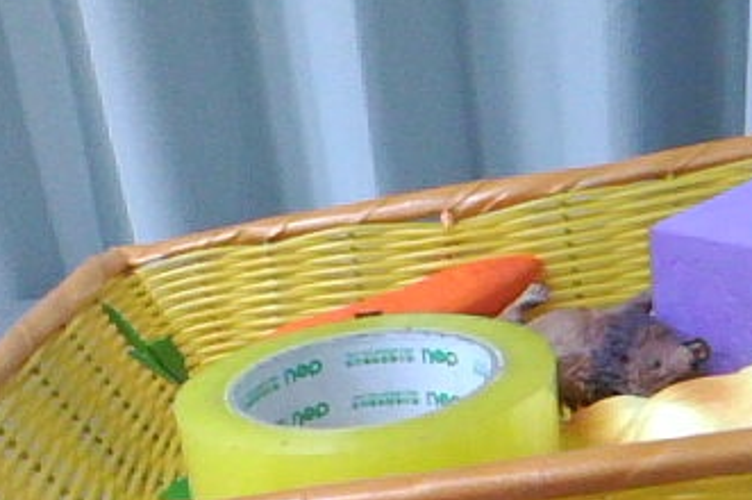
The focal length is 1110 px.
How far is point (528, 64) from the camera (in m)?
0.65
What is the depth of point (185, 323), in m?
0.48
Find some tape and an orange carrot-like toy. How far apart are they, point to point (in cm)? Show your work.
Tape: at (373, 396), depth ~ 36.3 cm
Orange carrot-like toy: at (482, 287), depth ~ 43.0 cm
Offset across the image ~ 6.1 cm
Depth offset = 43.0 - 36.3 = 6.7 cm
Total distance = sqrt(offset across the image**2 + depth offset**2) = sqrt(6.1**2 + 6.7**2) = 9.1 cm
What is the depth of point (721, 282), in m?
0.37
